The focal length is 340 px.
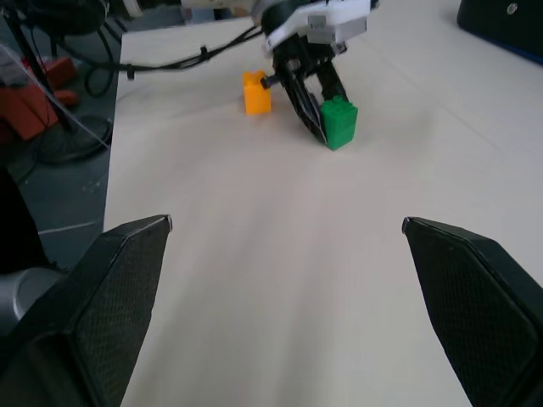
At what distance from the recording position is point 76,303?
2.21 inches

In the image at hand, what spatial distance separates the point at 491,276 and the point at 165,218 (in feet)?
0.268

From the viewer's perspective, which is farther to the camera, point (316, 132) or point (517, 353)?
point (316, 132)

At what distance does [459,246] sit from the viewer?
73 millimetres

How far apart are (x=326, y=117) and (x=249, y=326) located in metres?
0.214

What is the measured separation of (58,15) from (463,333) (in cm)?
39.9

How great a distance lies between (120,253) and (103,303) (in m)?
0.012

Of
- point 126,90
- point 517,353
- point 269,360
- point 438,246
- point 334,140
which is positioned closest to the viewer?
point 517,353

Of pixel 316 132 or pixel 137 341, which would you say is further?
pixel 316 132

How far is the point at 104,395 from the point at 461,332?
7.3 centimetres

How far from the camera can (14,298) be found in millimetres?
351

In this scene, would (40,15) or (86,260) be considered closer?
(86,260)

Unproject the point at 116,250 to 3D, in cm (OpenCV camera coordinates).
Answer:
(-3.1, 1.0, 6.9)

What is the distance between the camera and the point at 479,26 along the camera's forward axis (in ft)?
1.735

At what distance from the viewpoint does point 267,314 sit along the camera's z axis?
0.743ft

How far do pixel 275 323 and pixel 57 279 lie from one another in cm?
28.3

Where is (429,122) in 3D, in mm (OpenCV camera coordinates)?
(190, -94, 388)

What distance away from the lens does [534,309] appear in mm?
56

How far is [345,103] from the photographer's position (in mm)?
341

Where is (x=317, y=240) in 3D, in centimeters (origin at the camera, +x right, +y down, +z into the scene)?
(4.1, 3.0, 26.8)

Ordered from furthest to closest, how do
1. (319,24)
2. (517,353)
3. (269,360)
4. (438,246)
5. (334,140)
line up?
(334,140), (319,24), (269,360), (438,246), (517,353)

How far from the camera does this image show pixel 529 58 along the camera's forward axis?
1.580 ft

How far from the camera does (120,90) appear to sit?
0.478 meters
